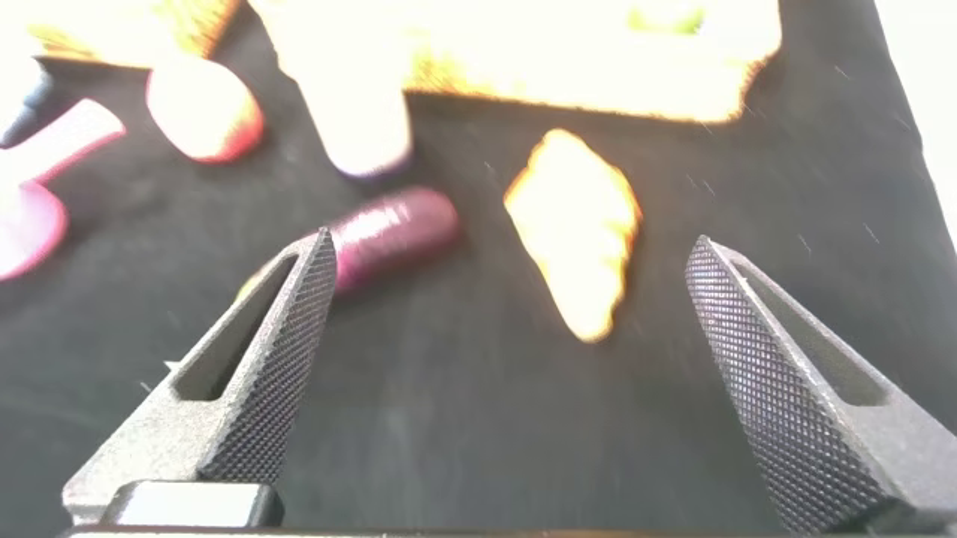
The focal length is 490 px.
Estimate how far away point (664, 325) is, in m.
0.31
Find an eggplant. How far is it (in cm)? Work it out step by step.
Pixel: (398, 232)
Edge pixels: (376, 202), (401, 262)
Apparent size = √((401 - 376)² + (262 - 202)²) = 65 px
Actual size ≈ 4.3 cm
Distance from the camera = focal length × actual size / apparent size = 490 × 4.3 / 65 = 32.4 cm
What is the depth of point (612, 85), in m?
0.38
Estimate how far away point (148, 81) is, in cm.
44.6
